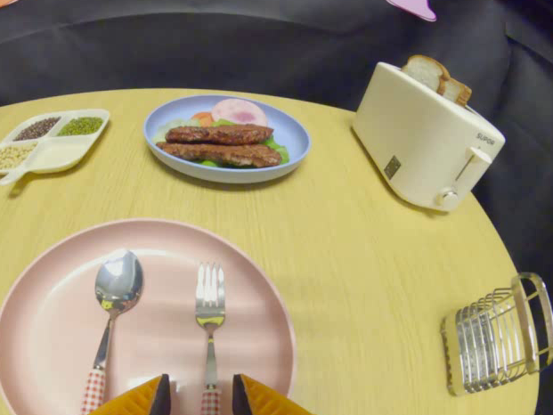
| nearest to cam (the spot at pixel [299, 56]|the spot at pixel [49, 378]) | spot at pixel [49, 378] |
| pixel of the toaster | [427, 144] |
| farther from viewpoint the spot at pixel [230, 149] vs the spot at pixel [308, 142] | spot at pixel [308, 142] |
